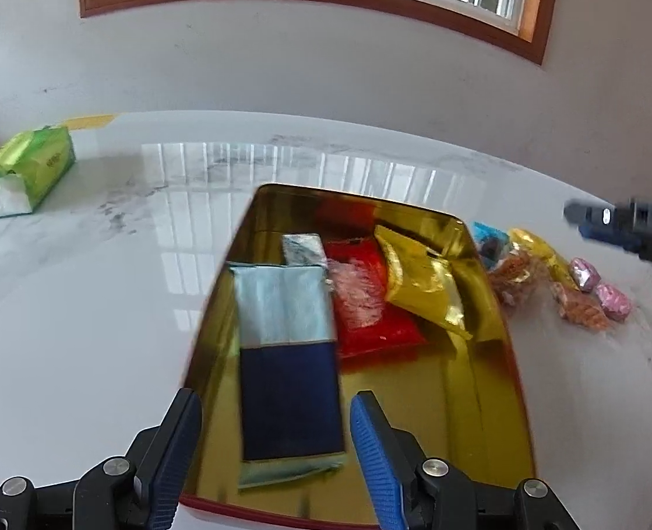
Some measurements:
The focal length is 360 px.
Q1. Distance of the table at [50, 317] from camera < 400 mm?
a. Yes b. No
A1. a. Yes

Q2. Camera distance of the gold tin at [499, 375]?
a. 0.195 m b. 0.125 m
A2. a. 0.195 m

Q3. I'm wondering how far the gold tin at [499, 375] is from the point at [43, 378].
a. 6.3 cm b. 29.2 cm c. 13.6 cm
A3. b. 29.2 cm

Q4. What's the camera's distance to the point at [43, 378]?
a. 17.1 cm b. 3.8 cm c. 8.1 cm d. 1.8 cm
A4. a. 17.1 cm

